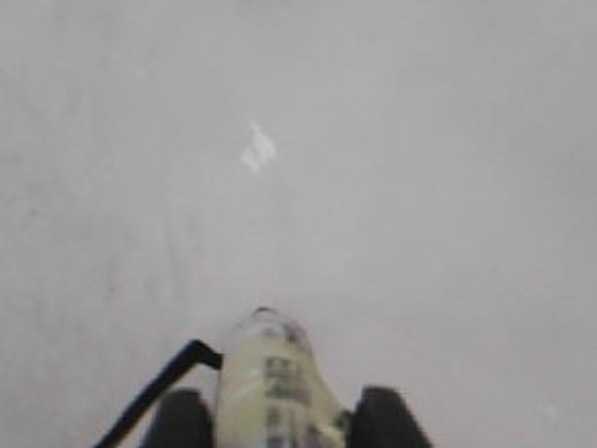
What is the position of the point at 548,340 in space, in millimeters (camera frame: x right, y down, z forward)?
(45, 21, 182)

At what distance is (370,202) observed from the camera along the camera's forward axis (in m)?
0.20

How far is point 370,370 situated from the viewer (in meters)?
0.20

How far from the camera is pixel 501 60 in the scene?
0.19 meters

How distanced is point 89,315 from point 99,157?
3.6 cm

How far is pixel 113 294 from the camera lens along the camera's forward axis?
0.731 ft

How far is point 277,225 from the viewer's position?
209 mm

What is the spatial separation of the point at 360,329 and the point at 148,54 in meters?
0.08

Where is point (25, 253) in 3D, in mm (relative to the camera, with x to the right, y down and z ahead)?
(-64, 7, 235)

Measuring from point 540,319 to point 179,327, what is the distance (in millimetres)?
76

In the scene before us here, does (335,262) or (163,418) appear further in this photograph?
(335,262)

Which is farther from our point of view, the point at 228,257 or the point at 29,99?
the point at 29,99

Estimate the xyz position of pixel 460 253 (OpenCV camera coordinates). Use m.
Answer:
(0.031, 0.006, 0.191)

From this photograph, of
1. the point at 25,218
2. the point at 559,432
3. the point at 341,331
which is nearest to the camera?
the point at 559,432

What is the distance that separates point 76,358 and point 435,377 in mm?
83

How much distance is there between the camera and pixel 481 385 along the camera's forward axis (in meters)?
0.19

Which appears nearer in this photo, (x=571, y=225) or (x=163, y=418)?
(x=163, y=418)

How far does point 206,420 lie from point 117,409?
0.12 m

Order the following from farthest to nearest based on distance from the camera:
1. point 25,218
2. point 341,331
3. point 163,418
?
1. point 25,218
2. point 341,331
3. point 163,418

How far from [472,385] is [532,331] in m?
0.01

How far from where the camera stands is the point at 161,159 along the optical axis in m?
0.22

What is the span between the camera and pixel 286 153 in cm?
21.1

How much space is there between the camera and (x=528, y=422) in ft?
0.59
